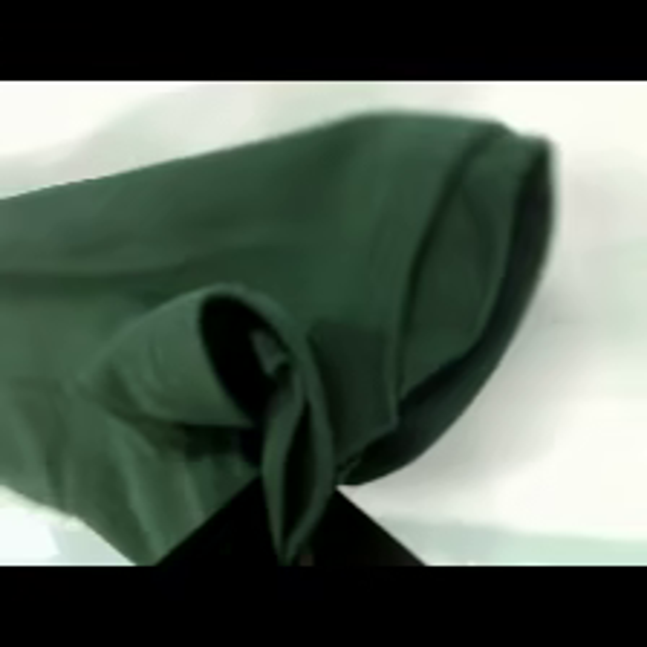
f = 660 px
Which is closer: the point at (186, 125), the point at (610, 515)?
point at (610, 515)
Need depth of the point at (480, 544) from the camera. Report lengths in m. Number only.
0.220
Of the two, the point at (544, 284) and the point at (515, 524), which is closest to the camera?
point at (544, 284)
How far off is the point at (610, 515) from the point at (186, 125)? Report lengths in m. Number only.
0.182
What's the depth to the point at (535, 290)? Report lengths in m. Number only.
0.174
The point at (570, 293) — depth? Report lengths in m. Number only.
0.170
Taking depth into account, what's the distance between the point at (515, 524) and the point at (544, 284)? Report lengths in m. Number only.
0.081
